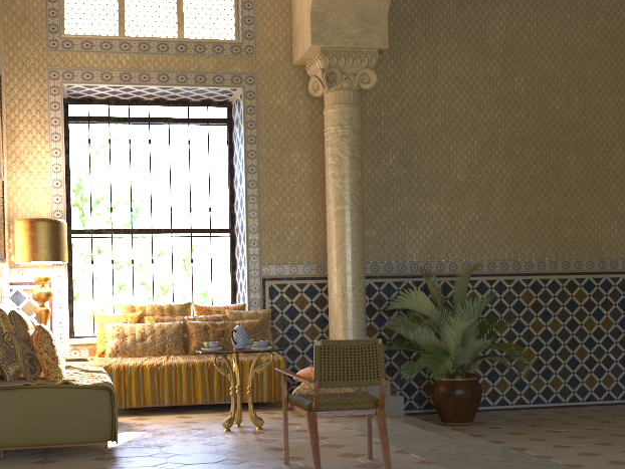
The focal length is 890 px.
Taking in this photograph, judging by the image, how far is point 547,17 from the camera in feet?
52.1

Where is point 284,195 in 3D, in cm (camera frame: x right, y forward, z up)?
(-45, 1441, 62)

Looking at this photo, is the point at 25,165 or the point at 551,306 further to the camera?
the point at 551,306

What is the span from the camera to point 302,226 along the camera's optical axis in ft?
47.4

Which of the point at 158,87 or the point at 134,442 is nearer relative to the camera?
the point at 134,442

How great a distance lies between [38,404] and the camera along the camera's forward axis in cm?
874

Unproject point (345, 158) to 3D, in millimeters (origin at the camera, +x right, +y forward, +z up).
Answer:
(485, 13749, 1148)

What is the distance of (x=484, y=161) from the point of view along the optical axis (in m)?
15.4

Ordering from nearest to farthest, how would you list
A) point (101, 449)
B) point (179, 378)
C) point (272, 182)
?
1. point (101, 449)
2. point (179, 378)
3. point (272, 182)

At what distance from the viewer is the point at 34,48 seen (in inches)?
533

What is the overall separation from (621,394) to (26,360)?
426 inches

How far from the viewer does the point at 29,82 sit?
13.5 m

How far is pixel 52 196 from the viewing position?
13422 millimetres

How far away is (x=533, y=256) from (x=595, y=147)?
2226 millimetres

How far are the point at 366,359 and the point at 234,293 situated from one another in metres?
7.41

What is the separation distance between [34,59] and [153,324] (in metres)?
4.44

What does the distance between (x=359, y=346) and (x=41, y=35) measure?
8369 mm

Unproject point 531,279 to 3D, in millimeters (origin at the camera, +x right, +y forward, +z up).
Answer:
(3694, 15443, -784)

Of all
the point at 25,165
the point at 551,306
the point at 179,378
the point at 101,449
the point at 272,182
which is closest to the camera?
the point at 101,449

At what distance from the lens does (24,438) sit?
28.5 ft

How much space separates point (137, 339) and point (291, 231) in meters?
3.16

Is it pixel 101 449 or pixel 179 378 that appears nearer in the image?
pixel 101 449

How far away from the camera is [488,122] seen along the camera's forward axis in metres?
15.5
